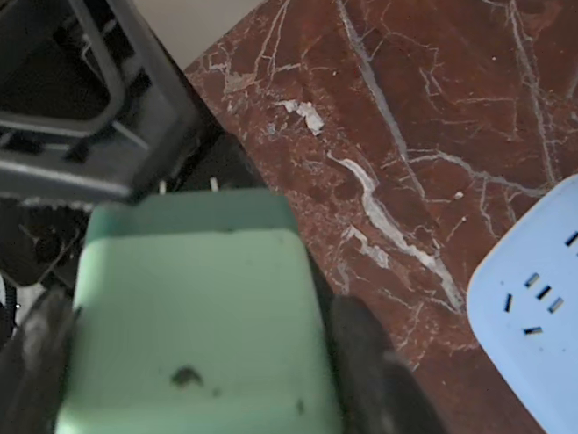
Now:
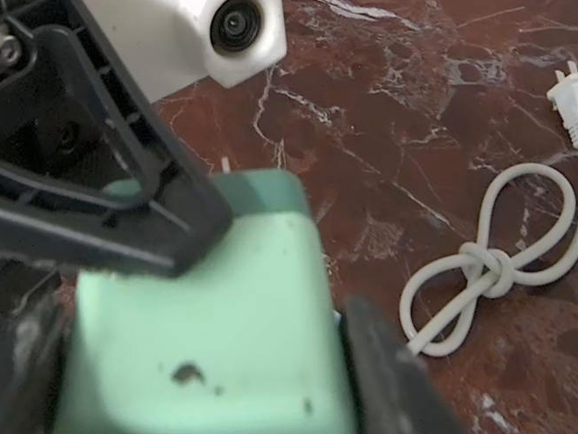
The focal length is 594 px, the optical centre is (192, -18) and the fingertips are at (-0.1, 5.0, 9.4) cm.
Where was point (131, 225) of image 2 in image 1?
[99, 152]
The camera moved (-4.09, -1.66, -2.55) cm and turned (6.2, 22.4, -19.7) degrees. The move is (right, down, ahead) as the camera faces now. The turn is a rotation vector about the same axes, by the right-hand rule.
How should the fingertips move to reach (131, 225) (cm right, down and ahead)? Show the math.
Same point in image 1: (99, 152)
Lens distortion: small
With the camera's turn undone = (99, 152) rotated by (-6.2, -22.4, 19.7) degrees = (-256, 165)
Parallax in x = -256 - 131 = -387 px
Pixels from centre = -256 - 192 = -448 px
Depth = (focal length * move right - pixels from centre * move ahead) / parallax = (594 * (-4.09) - (-448) * (-2.55)) / (-387) = (-2429.46 - 1142.4) / (-387) = -3571.86 / (-387) = 9.2 cm
Right of the camera ~ -0.9 cm
Down from the camera ~ 3.5 cm
From the fingertips = (right, down, depth) - fingertips = (-0.9, 3.5, 9.2) - (-0.1, 5.0, 9.4) = (-0.8, -1.5, -0.2) cm
Between the fingers? maybe
